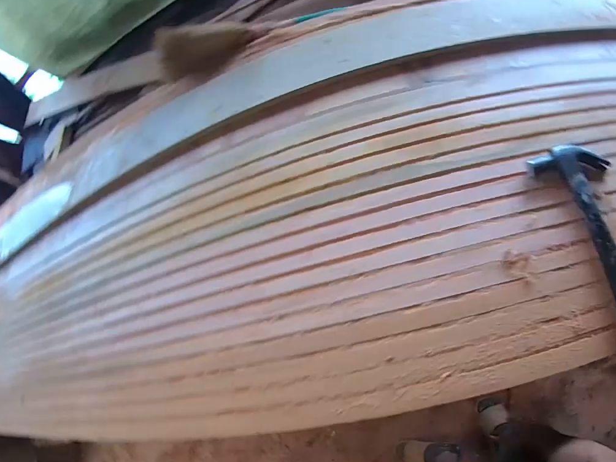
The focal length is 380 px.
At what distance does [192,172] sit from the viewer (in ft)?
2.300

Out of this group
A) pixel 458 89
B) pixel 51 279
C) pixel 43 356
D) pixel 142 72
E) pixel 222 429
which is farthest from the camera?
pixel 142 72

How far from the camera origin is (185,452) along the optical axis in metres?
1.423

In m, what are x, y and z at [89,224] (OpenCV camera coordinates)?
(-0.509, -0.031, 0.770)

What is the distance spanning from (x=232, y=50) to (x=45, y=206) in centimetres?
65.5

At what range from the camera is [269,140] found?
666 mm

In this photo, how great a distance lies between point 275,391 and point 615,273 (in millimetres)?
510

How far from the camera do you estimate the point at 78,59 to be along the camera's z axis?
123.7 centimetres

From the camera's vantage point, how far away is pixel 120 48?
1167 mm

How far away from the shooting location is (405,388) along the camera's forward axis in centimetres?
44.9

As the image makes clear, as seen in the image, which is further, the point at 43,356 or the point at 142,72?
the point at 142,72

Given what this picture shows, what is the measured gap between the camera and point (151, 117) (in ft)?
2.654

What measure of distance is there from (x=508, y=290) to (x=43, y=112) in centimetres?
186.3

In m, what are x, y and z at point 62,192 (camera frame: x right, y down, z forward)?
(-0.663, -0.126, 0.857)

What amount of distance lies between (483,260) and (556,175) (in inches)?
6.95

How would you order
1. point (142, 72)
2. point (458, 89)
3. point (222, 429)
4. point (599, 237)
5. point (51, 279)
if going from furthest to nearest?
point (142, 72) → point (51, 279) → point (458, 89) → point (222, 429) → point (599, 237)

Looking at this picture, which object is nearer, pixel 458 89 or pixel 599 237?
pixel 599 237

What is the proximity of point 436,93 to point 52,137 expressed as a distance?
4.515ft

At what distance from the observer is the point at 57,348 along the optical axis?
2.124ft

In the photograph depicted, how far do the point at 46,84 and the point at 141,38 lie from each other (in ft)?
2.873

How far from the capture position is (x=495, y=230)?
0.479 metres

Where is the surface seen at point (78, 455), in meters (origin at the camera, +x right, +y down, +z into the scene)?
(-1.239, 1.080, 1.421)
